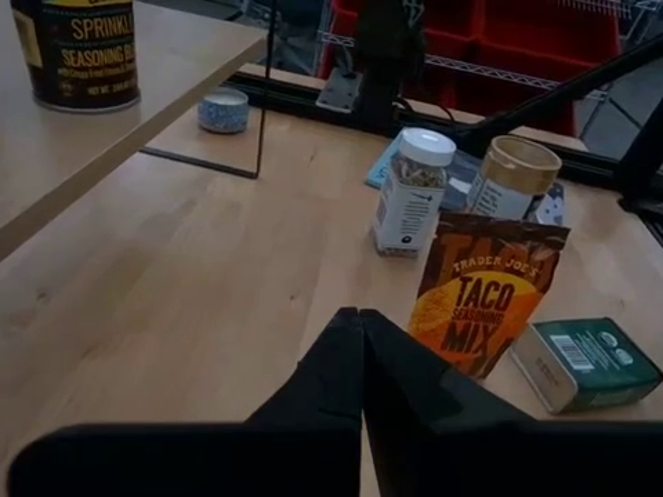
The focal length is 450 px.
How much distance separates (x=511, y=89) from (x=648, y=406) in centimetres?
172.7

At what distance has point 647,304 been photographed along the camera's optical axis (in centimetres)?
42.5

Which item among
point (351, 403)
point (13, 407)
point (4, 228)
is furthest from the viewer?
point (13, 407)

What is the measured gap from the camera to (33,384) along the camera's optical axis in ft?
0.817

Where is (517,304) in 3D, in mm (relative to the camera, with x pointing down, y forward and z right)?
(34, 271, 112)

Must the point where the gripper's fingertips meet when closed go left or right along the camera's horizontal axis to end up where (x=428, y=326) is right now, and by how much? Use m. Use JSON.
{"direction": "right", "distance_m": 0.052}

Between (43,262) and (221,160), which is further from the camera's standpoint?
(221,160)

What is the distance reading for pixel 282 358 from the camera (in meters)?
0.297

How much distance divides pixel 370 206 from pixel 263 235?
5.07 inches

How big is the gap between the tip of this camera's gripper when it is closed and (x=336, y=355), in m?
0.032

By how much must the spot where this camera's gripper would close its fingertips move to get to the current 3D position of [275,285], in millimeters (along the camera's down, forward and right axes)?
(9, 241, -52)

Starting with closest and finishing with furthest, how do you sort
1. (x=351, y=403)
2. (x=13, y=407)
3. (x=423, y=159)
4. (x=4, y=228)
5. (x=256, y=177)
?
(x=351, y=403), (x=4, y=228), (x=13, y=407), (x=423, y=159), (x=256, y=177)

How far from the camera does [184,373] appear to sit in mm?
273

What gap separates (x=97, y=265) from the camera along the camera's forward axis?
33.0 centimetres

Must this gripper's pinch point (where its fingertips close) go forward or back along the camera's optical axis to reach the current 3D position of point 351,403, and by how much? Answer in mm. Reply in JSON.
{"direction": "back", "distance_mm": 47}

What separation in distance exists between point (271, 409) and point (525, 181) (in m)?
0.343

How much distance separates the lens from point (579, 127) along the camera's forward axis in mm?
2043

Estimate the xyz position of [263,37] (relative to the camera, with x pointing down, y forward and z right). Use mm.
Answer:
(-173, 366, -56)

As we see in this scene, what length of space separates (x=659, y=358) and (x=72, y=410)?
43.1 cm

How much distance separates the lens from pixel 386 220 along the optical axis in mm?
393

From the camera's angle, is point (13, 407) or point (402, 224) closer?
point (13, 407)

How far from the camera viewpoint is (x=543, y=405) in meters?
0.308

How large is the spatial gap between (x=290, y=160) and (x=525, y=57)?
1575 mm

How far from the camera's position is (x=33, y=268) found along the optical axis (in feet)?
1.040

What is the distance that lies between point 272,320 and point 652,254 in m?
0.441

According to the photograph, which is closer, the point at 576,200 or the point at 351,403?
the point at 351,403

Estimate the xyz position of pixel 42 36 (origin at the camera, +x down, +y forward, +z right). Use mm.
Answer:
(-90, 185, -123)
